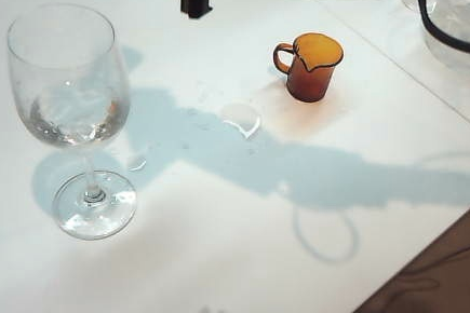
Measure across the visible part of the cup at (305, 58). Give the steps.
Physical span ≈ 7.5 cm
Edges: (289, 91), (318, 33)
Span in the image = sqrt((318 - 289)^2 + (91 - 33)^2) = 65 px
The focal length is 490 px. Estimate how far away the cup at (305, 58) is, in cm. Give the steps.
Distance = focal length * physical span / span in the image = 490 * 7.5 / 65 = 56.5 cm
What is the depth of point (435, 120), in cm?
60.0
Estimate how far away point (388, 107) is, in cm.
60.3
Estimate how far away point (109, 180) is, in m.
0.48
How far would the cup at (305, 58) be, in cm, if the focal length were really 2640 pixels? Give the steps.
Distance = focal length * physical span / span in the image = 2640 * 7.5 / 65 = 304.6 cm
